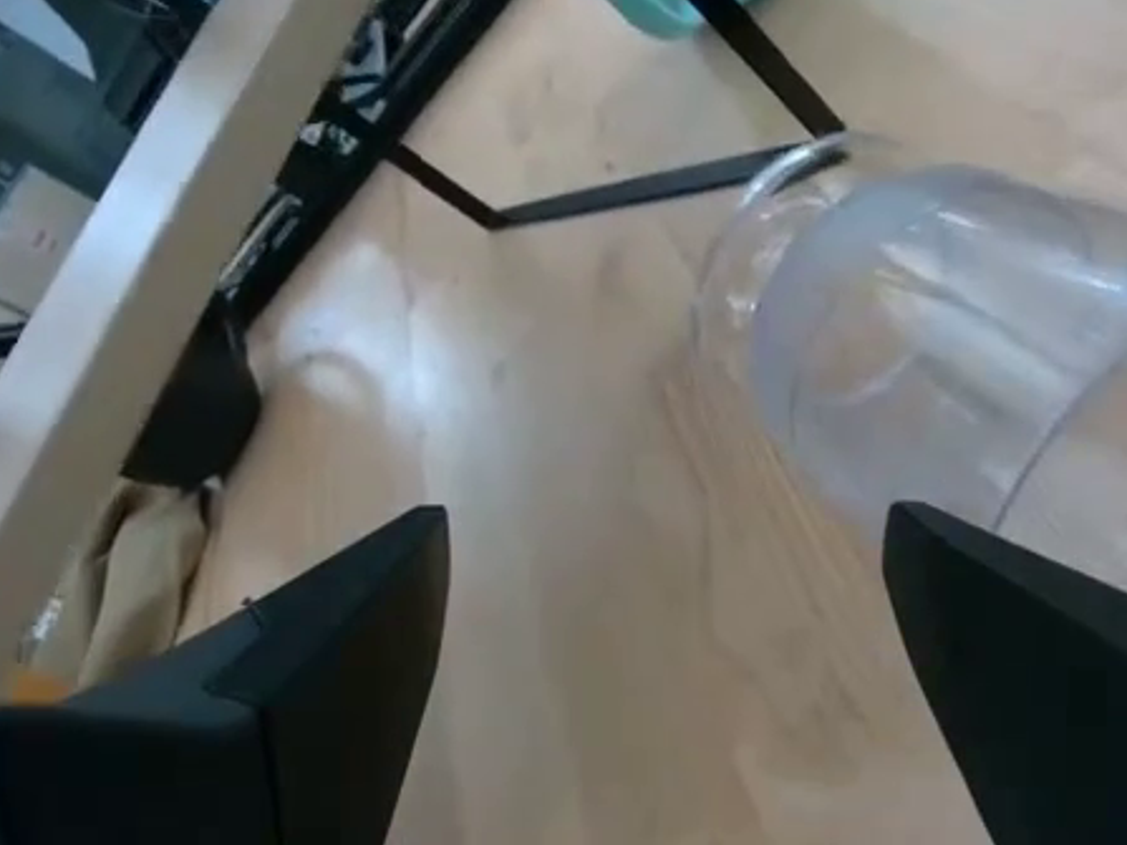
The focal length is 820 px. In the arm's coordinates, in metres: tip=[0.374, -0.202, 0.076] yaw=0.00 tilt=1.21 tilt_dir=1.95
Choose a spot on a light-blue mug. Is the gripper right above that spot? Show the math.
Light-blue mug: at (651, 1)
Where the gripper would land: (956, 700)
Error right in the image ≈ -0.015 m
Error up in the image ≈ 0.231 m
Image right, in the arm's axes = (cos(yaw), sin(yaw)) = (cos(0.00), sin(0.00)) = (1.000, 0.000)
Image up, in the arm's axes = (-sin(yaw), cos(yaw)) = (0.000, 1.000)
Move = error right × image right + error up × image up = -0.015 × (1.000, 0.000) + 0.231 × (0.000, 1.000) = (-0.015, 0.231) m
Target = tip + move = (0.374, -0.202) + (-0.015, 0.231) = (0.359, 0.029) m
Length of the move = √((-0.015)² + 0.231²) = 0.231 m
Lined up (within 0.02 m)? 0.231 ≥ 0.02, so no
